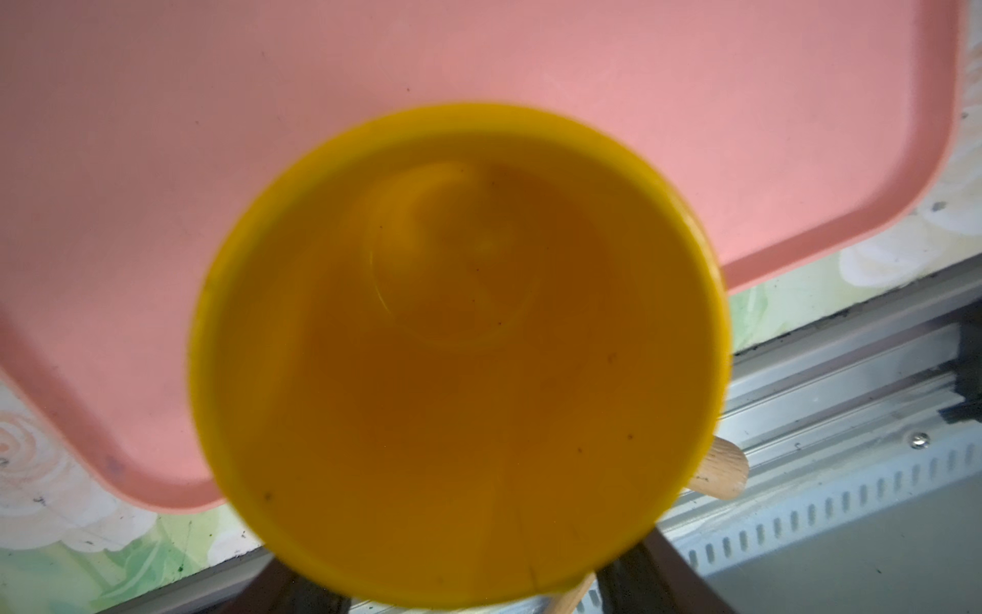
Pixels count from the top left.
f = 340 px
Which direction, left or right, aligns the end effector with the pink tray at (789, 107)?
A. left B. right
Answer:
B
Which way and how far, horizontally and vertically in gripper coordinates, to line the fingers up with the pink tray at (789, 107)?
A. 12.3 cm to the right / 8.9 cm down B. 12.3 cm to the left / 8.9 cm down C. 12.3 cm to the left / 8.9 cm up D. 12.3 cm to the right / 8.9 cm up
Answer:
D
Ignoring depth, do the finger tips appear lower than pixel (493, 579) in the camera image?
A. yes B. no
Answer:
B
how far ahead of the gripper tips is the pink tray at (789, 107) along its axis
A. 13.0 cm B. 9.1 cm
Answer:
B
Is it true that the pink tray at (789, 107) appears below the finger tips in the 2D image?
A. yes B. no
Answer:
B
